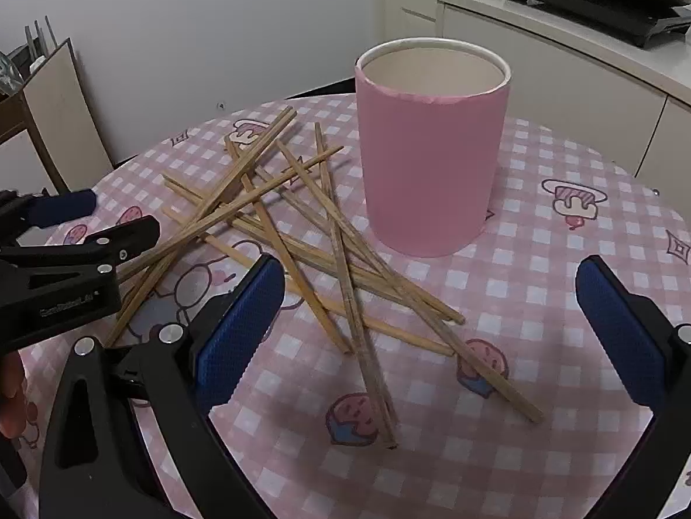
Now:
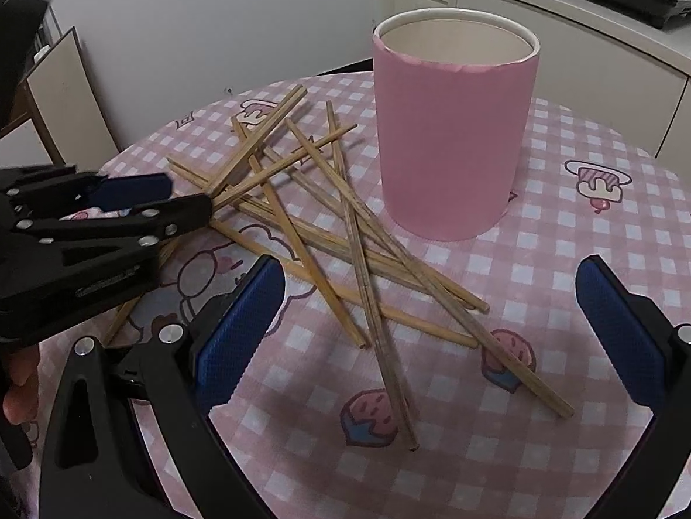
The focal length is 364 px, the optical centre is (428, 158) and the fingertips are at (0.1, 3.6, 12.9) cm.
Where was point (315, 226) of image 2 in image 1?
[304, 243]
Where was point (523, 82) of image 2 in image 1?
[495, 110]
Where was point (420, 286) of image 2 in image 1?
[401, 299]
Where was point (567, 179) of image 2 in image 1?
[544, 198]
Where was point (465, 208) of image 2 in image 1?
[443, 227]
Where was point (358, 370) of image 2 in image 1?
[343, 375]
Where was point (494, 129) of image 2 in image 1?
[466, 154]
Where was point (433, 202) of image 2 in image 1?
[414, 221]
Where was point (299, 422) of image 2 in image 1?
[288, 423]
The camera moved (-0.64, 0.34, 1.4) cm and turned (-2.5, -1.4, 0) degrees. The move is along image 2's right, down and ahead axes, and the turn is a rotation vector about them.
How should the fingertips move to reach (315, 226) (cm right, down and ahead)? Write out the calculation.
Same point in image 1: (304, 243)
Lens distortion: small
With the camera's turn undone = (304, 243) rotated by (2.5, 1.4, 0) degrees = (315, 226)
Shift in x = 315 - 315 = 0 px, too small to triangulate
Estimated depth ≈ 20.4 cm
Right of the camera ≈ -6.6 cm
Down from the camera ≈ 4.0 cm
Offset = (right, down, depth) - fingertips = (-6.6, 4.0, 20.4) - (0.1, 3.6, 12.9) = (-6.7, 0.4, 7.5) cm
If I closed now, would that point be between the fingertips? no
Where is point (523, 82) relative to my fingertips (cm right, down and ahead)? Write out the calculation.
Same point in image 1: (495, 110)
Lens distortion: too large to triangulate
Estimated depth ≈ 15.0 cm
Right of the camera ≈ 4.1 cm
Down from the camera ≈ -3.3 cm
Offset = (right, down, depth) - fingertips = (4.1, -3.3, 15.0) - (0.1, 3.6, 12.9) = (4.0, -6.9, 2.1) cm
If I closed now, would that point be between the fingertips? no
